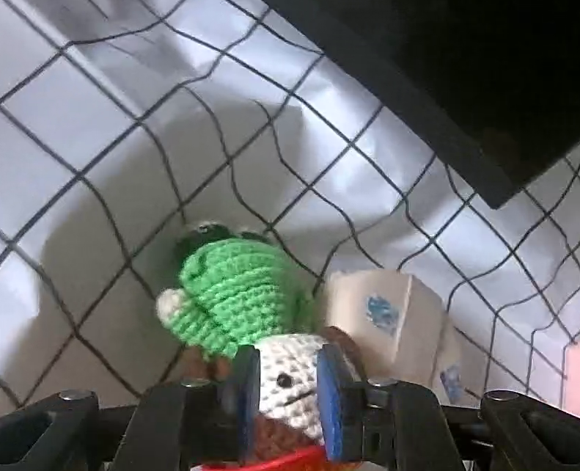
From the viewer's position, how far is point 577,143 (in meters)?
0.241

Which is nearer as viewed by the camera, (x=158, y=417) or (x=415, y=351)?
(x=158, y=417)

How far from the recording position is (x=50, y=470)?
0.065 metres

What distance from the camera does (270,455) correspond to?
0.172m

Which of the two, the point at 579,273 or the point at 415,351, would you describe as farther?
the point at 579,273

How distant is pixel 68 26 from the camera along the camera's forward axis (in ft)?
0.683

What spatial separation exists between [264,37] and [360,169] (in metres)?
0.098

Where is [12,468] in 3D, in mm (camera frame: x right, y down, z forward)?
(-39, 33, 64)

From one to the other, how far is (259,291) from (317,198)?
0.102m

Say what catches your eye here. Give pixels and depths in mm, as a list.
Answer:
- crocheted doll (284, 387): 182 mm

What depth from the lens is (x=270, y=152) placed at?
0.287 m

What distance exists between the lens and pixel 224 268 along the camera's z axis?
0.215 meters

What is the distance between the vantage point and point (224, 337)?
204mm

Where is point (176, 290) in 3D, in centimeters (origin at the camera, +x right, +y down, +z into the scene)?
(-4.4, 2.1, 20.9)

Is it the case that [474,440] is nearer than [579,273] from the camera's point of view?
Yes

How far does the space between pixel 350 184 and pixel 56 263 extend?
0.597 ft

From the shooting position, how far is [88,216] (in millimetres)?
187

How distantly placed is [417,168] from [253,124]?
109 millimetres
